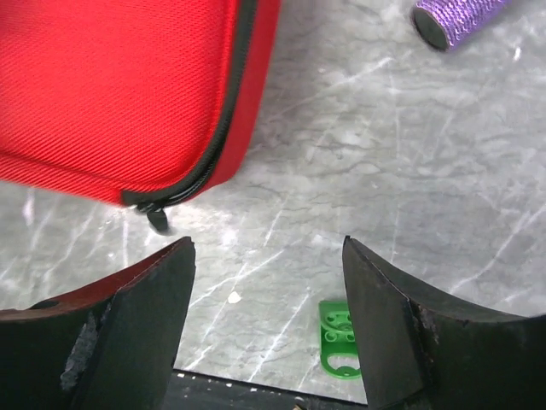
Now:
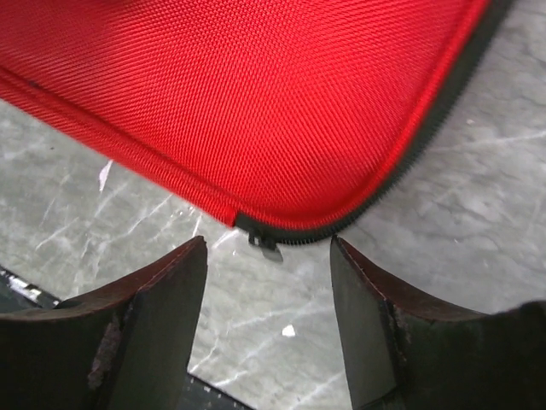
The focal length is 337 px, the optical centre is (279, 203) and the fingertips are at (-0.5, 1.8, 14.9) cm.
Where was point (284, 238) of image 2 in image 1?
[164, 197]
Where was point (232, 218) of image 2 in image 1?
[119, 197]
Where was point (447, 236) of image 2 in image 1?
[335, 171]
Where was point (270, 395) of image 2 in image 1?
[237, 362]
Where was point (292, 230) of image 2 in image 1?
[165, 189]
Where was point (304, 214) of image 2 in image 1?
[173, 173]
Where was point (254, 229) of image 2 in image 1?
[139, 201]
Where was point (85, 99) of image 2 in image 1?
out of view
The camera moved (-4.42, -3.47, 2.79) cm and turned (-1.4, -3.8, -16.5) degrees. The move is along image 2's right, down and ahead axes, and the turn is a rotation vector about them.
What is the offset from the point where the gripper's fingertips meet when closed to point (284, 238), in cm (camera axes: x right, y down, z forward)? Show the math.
Same point in image 1: (164, 197)
Lens distortion: small
Without the rotation = (164, 197) rotated by (1.4, 3.8, 16.5) degrees = (195, 160)
Parallax in x = 195 - 284 = -89 px
Pixels from centre = 195 - 279 = -84 px
Depth = (focal length * move right - pixels from centre * move ahead) / parallax = (337 * (-4.42) - (-84) * 2.79) / (-89) = (-1489.54 - (-234.36)) / (-89) = -1255.18 / (-89) = 14.1 cm
Right of the camera = (x - centre x) * depth / focal length = (284 - 279) * 14.1 / 337 = 0.2 cm
Down from the camera = (y - centre y) * depth / focal length = (238 - 203) * 14.1 / 337 = 1.5 cm
Offset = (right, down, depth) - fingertips = (0.2, 1.5, 14.1) - (-0.5, 1.8, 14.9) = (0.7, -0.3, -0.8) cm
Would closing now pinch that exact spot? yes
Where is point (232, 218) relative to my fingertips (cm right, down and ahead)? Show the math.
Same point in image 1: (119, 197)
Lens distortion: small
Without the rotation = (119, 197) rotated by (1.4, 3.8, 16.5) degrees = (154, 148)
Parallax in x = 154 - 232 = -78 px
Pixels from centre = 154 - 279 = -125 px
Depth = (focal length * move right - pixels from centre * move ahead) / parallax = (337 * (-4.42) - (-125) * 2.79) / (-78) = (-1489.54 - (-348.75)) / (-78) = -1140.79 / (-78) = 14.6 cm
Right of the camera = (x - centre x) * depth / focal length = (232 - 279) * 14.6 / 337 = -2.0 cm
Down from the camera = (y - centre y) * depth / focal length = (218 - 203) * 14.6 / 337 = 0.6 cm
Offset = (right, down, depth) - fingertips = (-2.0, 0.6, 14.6) - (-0.5, 1.8, 14.9) = (-1.5, -1.2, -0.3) cm
Would closing now pinch that exact spot? maybe
